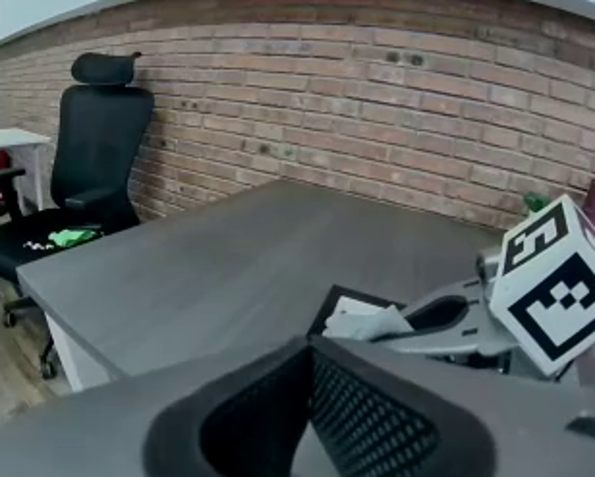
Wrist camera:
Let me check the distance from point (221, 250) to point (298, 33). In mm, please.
781 millimeters.

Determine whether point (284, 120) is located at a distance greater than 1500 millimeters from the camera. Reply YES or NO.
NO.

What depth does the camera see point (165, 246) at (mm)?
463 millimeters.

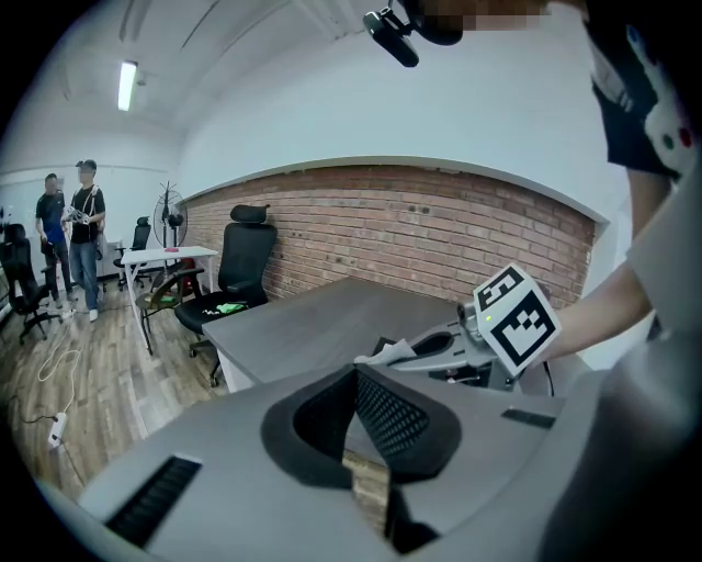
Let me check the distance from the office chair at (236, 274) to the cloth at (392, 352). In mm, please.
1357 millimeters.

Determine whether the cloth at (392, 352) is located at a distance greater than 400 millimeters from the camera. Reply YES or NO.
NO.

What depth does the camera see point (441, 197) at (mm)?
750 millimeters.

